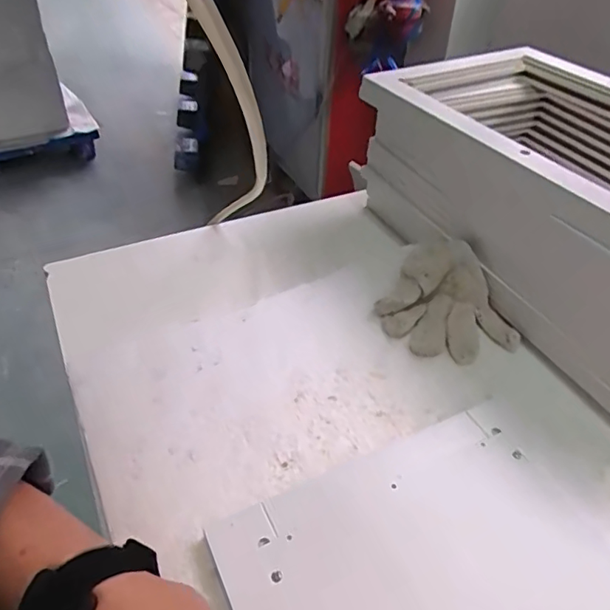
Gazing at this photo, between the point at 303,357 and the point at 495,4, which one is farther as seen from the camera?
the point at 495,4

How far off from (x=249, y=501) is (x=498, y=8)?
1.518 metres

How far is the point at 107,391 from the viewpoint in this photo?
44.8 centimetres

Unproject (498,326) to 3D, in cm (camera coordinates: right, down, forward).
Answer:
(18.1, 2.0, 49.8)

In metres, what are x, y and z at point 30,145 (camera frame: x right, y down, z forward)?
(-1.283, -0.747, 2.486)

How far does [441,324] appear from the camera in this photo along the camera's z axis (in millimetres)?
497

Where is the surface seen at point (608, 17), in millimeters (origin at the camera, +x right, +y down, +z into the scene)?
(776, -736, 1361)

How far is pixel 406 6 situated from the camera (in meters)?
1.319

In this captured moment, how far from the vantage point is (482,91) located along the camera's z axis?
632 millimetres

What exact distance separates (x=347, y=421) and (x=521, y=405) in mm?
141

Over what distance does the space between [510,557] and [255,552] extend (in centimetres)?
16.5

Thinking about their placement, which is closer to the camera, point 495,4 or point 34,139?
point 495,4

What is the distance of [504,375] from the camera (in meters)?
0.455

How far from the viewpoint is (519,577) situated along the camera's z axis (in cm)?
33.8

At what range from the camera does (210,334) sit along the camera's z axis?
0.495m

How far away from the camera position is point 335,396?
442mm

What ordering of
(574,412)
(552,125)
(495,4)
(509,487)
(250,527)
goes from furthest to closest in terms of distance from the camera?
(495,4)
(552,125)
(574,412)
(509,487)
(250,527)

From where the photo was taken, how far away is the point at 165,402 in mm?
434

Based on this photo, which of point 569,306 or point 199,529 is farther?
point 569,306

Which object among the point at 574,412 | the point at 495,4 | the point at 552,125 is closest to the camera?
the point at 574,412

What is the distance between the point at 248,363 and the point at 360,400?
0.331 ft

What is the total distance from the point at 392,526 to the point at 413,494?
0.028 metres

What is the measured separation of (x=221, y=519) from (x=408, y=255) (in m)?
0.317
